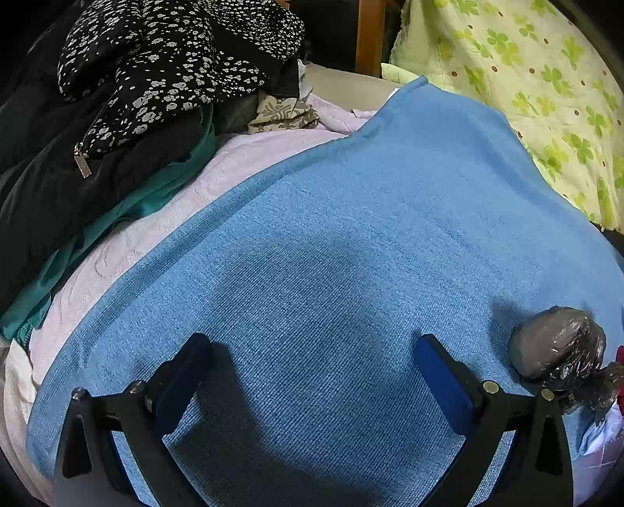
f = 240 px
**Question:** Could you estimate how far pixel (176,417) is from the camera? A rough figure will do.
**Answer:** 6 centimetres.

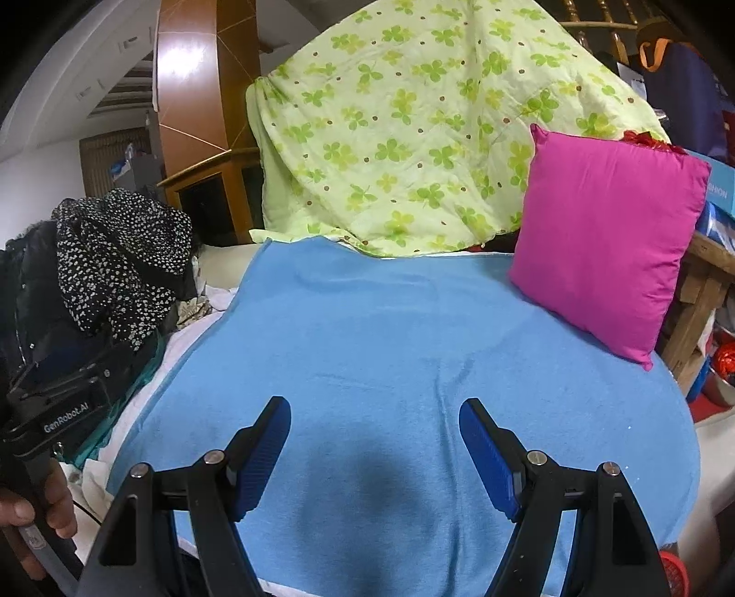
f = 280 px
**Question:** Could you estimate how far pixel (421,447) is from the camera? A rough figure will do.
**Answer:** 30 centimetres.

